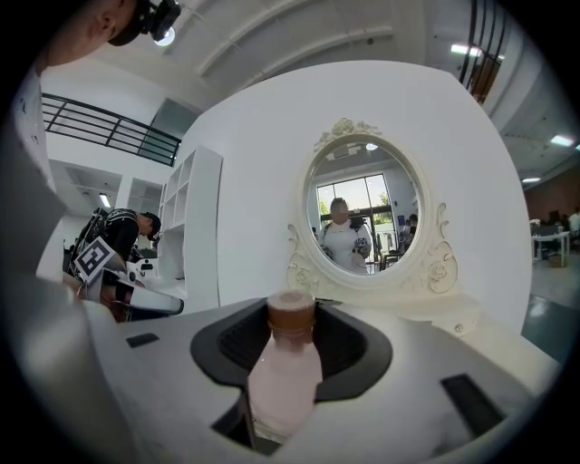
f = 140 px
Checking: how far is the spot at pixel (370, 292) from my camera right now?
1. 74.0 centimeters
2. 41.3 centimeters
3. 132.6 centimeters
2.
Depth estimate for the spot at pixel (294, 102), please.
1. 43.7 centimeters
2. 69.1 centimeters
2.
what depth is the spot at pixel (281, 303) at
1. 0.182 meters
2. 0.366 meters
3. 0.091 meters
3.
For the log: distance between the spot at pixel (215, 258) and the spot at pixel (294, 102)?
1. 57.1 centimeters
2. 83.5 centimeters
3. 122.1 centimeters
3.
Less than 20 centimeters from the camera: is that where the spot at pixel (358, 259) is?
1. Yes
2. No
2.
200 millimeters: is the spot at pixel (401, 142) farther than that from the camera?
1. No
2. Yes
2.
